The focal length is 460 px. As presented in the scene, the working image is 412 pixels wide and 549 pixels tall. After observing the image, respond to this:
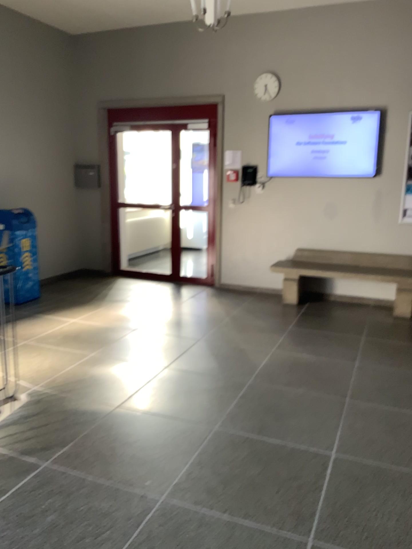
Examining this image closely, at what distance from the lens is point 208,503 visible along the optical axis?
2131 millimetres

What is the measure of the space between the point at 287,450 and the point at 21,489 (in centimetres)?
138

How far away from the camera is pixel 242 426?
110 inches

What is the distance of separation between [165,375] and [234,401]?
635 millimetres

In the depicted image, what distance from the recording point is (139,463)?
244 centimetres

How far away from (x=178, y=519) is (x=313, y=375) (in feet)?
5.91

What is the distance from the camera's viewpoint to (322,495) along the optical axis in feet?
7.21

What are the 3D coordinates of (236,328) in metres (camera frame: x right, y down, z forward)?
(0.29, 0.55, 4.60)

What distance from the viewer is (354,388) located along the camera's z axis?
333cm

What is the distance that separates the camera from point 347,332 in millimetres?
4551

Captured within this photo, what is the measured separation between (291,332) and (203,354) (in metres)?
1.04

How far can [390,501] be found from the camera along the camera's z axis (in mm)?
2172

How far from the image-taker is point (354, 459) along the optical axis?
2.49 m

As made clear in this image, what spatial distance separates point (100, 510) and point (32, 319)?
2935mm

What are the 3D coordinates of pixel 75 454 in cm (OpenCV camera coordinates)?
(-71, 98, 250)

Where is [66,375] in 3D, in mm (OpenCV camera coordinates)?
(-1051, 767, 3467)

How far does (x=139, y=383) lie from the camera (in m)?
3.35
